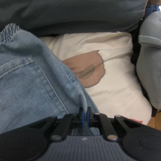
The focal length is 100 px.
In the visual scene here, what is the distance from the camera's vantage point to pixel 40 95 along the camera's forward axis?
149 millimetres

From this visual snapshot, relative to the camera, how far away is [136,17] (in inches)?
6.18

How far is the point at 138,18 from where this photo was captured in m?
0.165

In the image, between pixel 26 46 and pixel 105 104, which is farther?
pixel 105 104

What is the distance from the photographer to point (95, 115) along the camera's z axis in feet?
0.334

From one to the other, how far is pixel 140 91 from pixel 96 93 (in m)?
0.131

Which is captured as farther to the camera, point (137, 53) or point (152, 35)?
point (137, 53)

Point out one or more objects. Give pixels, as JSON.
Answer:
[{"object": "jeans", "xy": [20, 75]}]

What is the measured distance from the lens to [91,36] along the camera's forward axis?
0.185m

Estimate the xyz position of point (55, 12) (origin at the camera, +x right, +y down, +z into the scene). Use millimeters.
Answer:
(-48, -129, 144)

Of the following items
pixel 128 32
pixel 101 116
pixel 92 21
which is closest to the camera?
pixel 101 116

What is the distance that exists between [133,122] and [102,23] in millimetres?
191

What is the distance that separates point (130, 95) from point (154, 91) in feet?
0.199

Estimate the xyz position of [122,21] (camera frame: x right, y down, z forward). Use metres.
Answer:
(0.090, -0.132, 0.167)

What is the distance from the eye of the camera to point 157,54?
0.138m

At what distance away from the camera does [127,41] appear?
203 mm

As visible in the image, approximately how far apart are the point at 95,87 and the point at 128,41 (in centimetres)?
14.7

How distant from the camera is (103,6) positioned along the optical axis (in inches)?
5.33
